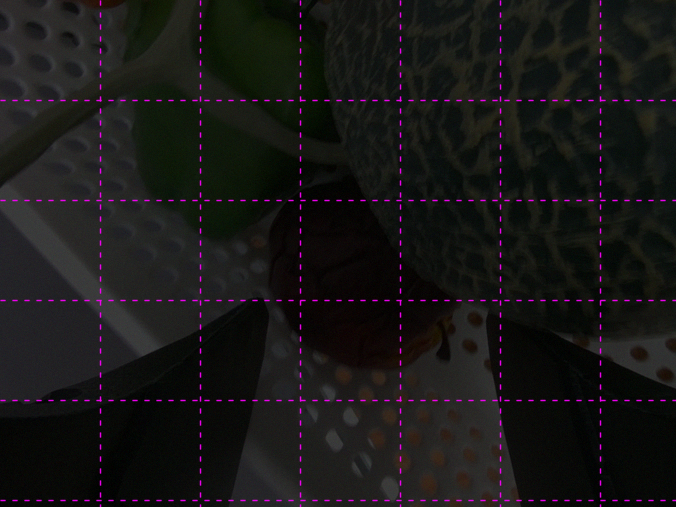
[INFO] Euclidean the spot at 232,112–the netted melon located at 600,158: 0.101 m
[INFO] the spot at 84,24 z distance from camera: 0.181 m
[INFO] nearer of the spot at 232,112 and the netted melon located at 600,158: The netted melon located at 600,158
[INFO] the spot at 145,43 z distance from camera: 0.135 m
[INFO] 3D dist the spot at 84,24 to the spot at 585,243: 0.194 m
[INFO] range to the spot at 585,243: 0.072 m
